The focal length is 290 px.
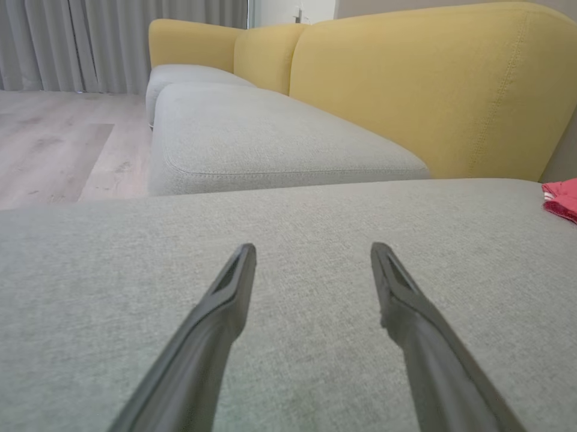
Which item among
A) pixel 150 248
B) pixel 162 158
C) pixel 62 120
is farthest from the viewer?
pixel 62 120

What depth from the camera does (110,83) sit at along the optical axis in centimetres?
293.2

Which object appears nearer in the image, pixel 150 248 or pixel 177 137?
pixel 150 248

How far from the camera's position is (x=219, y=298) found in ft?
0.25

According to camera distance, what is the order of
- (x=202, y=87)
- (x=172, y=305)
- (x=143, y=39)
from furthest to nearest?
(x=143, y=39) → (x=202, y=87) → (x=172, y=305)

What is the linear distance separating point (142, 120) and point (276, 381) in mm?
2327

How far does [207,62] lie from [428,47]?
2110mm

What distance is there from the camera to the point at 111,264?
16.9cm

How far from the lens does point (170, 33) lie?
2252 mm

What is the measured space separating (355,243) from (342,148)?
0.40 metres

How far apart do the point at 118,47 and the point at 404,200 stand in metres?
3.42

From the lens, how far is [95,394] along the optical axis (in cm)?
10.3

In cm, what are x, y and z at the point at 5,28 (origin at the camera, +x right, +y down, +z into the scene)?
(-235.2, -156.2, 250.1)

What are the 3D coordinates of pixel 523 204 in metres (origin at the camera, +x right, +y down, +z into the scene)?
(0.279, -0.015, 0.324)

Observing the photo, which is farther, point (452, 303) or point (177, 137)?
point (177, 137)

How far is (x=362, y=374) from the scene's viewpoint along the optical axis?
0.377 ft

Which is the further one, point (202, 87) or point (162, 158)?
point (202, 87)

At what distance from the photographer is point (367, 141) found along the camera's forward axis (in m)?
0.63

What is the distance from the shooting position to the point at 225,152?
0.49 meters

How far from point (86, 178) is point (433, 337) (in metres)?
1.38

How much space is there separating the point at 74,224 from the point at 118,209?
3.3 centimetres

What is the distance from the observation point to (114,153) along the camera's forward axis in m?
1.44

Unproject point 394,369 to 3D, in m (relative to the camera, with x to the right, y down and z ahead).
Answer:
(0.045, 0.065, 0.118)
